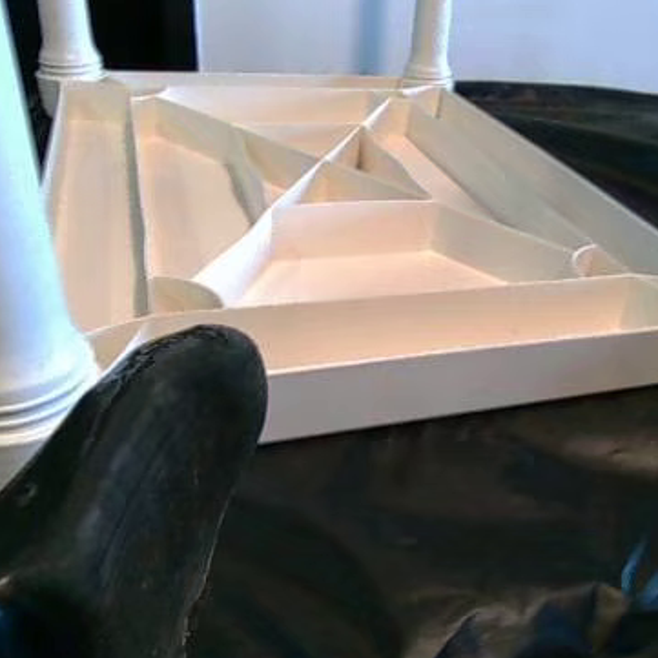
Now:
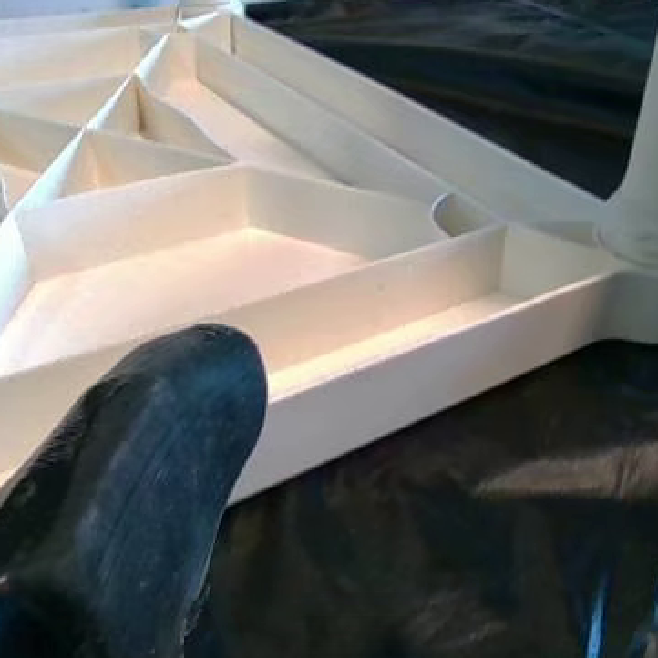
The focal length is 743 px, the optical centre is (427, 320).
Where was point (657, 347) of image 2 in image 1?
out of view
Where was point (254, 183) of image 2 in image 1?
[439, 216]
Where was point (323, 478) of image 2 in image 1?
[456, 422]
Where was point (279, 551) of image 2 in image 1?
[417, 458]
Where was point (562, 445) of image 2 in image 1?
[641, 440]
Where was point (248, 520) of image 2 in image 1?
[398, 439]
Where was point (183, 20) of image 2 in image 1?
[403, 89]
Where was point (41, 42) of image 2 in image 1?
[294, 93]
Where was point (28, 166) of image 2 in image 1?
[278, 180]
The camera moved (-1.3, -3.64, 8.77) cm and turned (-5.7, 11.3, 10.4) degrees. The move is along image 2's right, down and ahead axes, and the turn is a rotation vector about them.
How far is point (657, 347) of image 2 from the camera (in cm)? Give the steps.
Same point in image 1: out of view, so can't triangulate
Depth ~ 31.1 cm
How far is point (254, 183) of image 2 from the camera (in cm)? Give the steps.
Same point in image 1: (439, 216)
Lens distortion: small
With the camera's turn undone = (439, 216) rotated by (5.7, -11.3, -10.4) degrees = (264, 150)
Parallax in y = 150 - 183 = -33 px
Pixels from centre = 150 - 320 = -170 px
Depth = (focal length * move down - pixels from centre * move ahead) / parallax = (743 * (-3.64) - (-170) * 8.77) / (-33) = (-2704.52 - (-1490.9)) / (-33) = -1213.62 / (-33) = 36.8 cm
